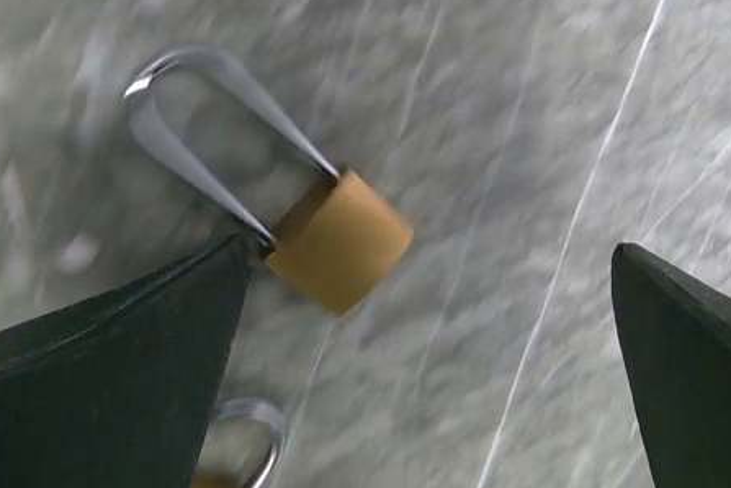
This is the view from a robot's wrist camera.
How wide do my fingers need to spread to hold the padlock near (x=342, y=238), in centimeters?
2.5 cm.
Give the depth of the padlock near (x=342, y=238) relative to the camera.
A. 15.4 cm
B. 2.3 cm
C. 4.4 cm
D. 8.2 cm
A. 15.4 cm
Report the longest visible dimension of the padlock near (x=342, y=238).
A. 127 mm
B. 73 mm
B. 73 mm
